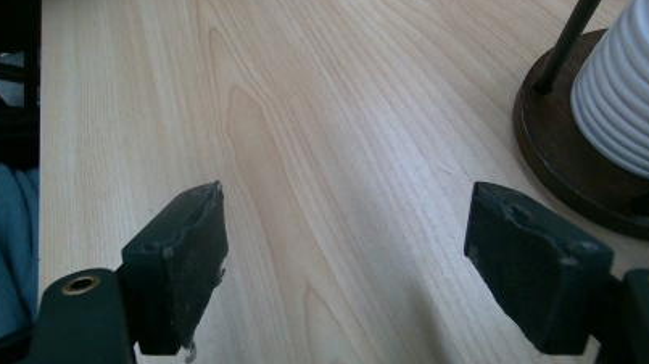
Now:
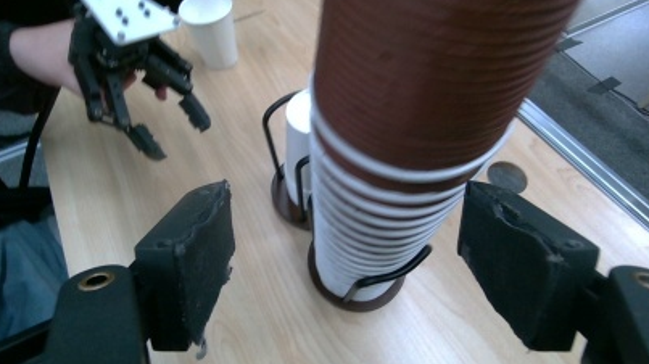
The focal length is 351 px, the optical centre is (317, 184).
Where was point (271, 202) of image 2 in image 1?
[509, 156]
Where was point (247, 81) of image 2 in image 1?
out of view
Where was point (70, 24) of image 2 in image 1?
out of view
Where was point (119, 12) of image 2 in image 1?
out of view
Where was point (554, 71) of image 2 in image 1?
out of view
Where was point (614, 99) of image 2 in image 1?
out of view
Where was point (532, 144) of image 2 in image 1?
out of view
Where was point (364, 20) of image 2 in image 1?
out of view
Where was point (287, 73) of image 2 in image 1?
out of view
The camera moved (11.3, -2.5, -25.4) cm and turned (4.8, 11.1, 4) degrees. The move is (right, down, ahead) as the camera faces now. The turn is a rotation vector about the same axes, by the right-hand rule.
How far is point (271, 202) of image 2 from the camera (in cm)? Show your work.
In image 1: (509, 156)
Lens distortion: small
Corrected for the turn = (509, 156) rotated by (-4.8, -11.1, -4) degrees = (426, 177)
Disparity in x = 426 - 271 = 155 px
Pixels from centre = 426 - 317 = 109 px
Depth = (focal length × move right - pixels from centre × move ahead) / disparity = (351 × 11.3 - 109 × (-25.4)) / 155 = (3966.3 - (-2768.6)) / 155 = 6734.9 / 155 = 43.5 cm
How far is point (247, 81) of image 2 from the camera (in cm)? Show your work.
In image 1: out of view, so can't triangulate
Depth by eye ≈ 53.7 cm
